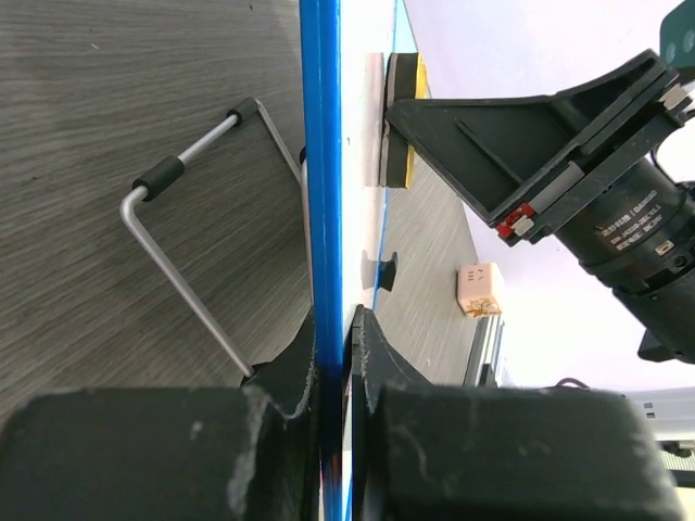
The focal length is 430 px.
What distance is the eraser @ [397, 161] from the camera at?
It's about 23.3 cm away.

How far away does point [267, 379] sit from the point where this was shot?
Depth: 8.6 cm.

So how far away from us is point [497, 210] in this picture?
Approximately 20.6 cm.

which of point [103, 169] and point [46, 328] does the camera see from farther away
Point [103, 169] is farther.

How far is point [669, 154] from me, looking through this camera?
Close to 62.4 cm.

